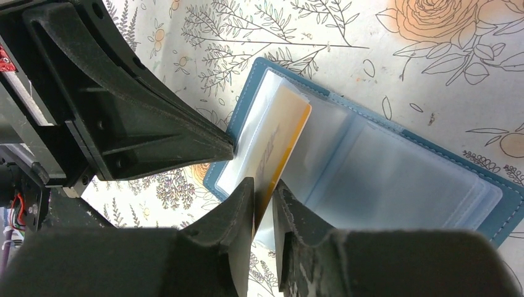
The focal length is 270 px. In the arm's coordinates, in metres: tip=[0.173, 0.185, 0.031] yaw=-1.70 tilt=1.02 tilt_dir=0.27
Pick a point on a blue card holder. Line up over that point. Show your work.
Blue card holder: at (370, 142)
Spot straight below the gripper: (263, 184)
Gap right in the picture ≈ 0.052 m
Gap up in the picture ≈ 0.022 m
Picture right, in the arm's axes = (cos(yaw), sin(yaw)) = (cos(-1.70), sin(-1.70)) = (-0.129, -0.992)
Picture up, in the arm's axes = (-sin(yaw), cos(yaw)) = (0.992, -0.129)
Move = gap right × picture right + gap up × picture up = 0.052 × (-0.129, -0.992) + 0.022 × (0.992, -0.129) = (0.015, -0.054) m
New position = tip + move = (0.173, 0.185) + (0.015, -0.054) = (0.188, 0.131) m
Length of the move = √(0.015² + (-0.054)²) = 0.056 m
Lined up before the move (within 0.02 m)? 0.056 ≥ 0.02, so no
